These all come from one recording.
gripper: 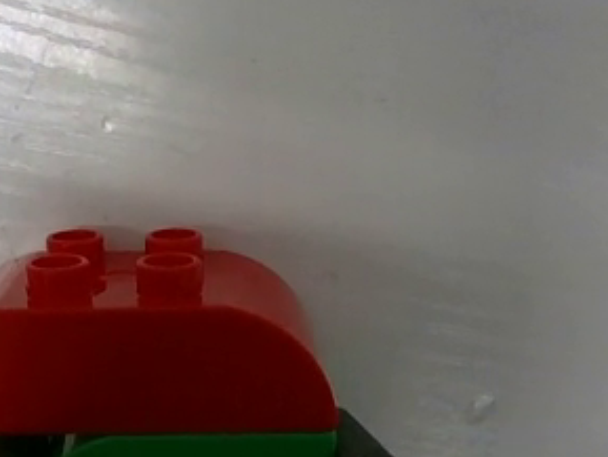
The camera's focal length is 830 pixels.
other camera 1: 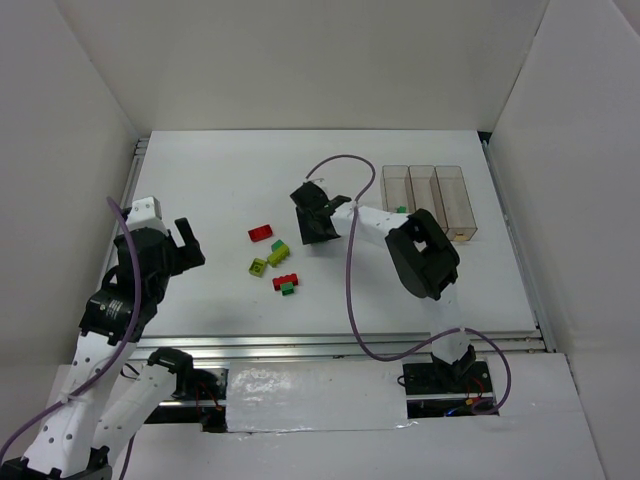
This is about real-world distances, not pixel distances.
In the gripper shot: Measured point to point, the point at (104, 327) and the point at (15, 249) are 39 mm apart.
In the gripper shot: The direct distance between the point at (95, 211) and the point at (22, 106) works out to 21 mm.
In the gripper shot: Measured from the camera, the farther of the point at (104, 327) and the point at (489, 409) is the point at (489, 409).
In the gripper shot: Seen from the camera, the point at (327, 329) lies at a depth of 147 mm.
